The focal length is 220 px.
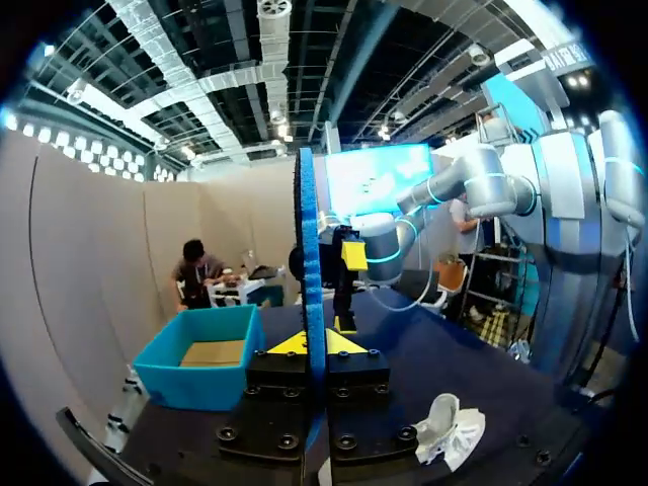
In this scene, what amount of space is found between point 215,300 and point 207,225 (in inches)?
43.06

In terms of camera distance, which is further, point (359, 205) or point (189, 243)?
point (359, 205)

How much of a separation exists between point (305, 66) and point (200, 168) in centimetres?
445.6

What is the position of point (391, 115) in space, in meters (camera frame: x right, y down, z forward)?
(1.989, -3.791, 5.058)

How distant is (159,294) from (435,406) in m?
2.614

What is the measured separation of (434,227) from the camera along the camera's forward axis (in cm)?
207.6

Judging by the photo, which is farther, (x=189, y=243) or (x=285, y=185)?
(x=285, y=185)

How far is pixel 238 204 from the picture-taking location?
2337 millimetres

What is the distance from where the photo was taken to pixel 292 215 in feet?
7.729

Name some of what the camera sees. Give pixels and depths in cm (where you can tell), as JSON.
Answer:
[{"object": "insole", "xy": [310, 263], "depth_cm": 8.0}, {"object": "shoe", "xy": [444, 425]}]

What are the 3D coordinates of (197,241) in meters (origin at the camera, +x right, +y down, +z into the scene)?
(-1.111, -0.062, 1.697)

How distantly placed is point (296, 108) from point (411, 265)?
16.538 feet

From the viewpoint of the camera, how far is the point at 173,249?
78.70 inches

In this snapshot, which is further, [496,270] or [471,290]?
[496,270]

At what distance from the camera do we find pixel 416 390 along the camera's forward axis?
37.4 centimetres

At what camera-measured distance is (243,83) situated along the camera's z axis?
2915 millimetres

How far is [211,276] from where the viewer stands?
189.6 cm

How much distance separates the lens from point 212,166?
19.116 feet
